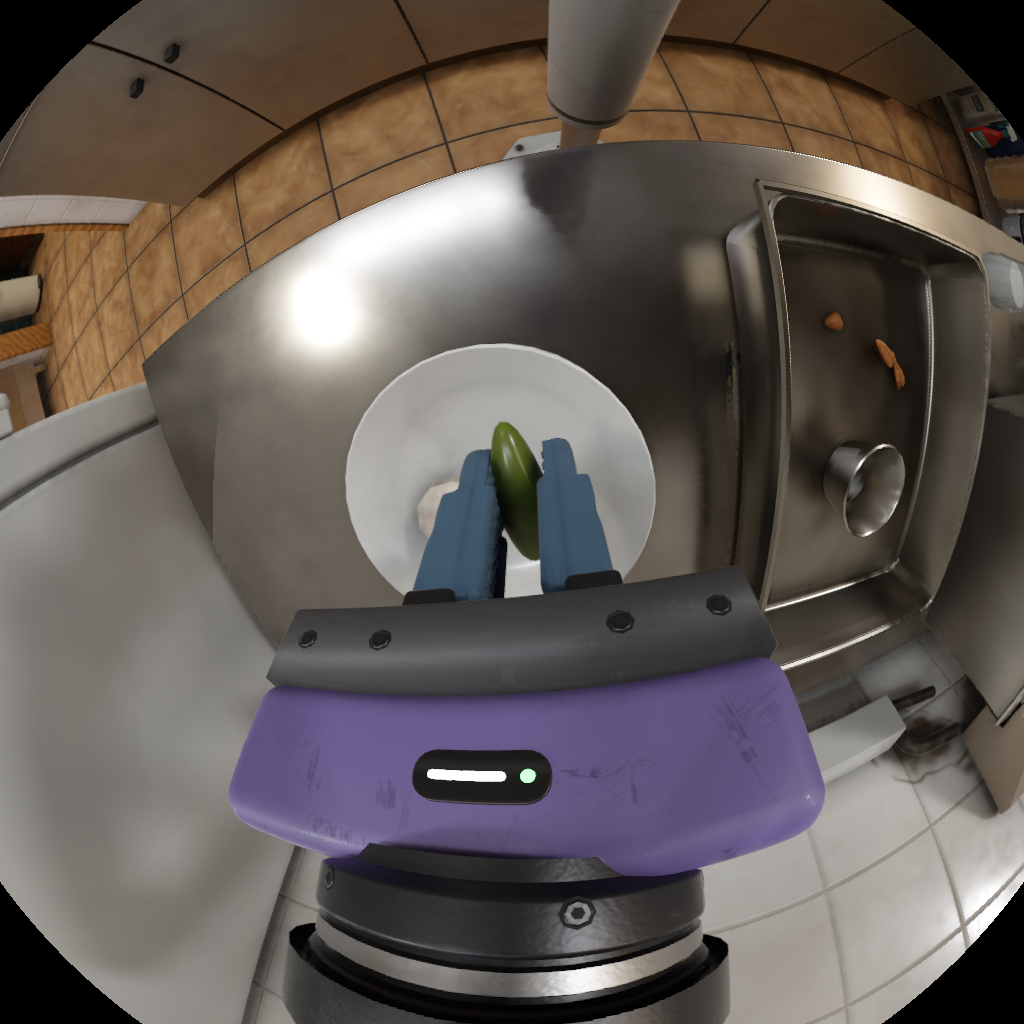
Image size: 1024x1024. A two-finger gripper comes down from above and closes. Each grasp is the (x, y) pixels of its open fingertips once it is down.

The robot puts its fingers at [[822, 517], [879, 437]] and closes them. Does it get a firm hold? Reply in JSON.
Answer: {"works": true}

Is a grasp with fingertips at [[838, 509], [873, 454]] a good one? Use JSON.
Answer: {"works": false, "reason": "too_narrow"}

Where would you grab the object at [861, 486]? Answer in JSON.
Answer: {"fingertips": [[829, 523], [873, 430]]}

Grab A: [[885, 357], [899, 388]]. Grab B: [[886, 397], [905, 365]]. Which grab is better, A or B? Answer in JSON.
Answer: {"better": "B", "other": "finger_hits_object"}

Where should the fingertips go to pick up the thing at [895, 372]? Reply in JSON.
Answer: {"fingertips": [[876, 375], [892, 346]]}

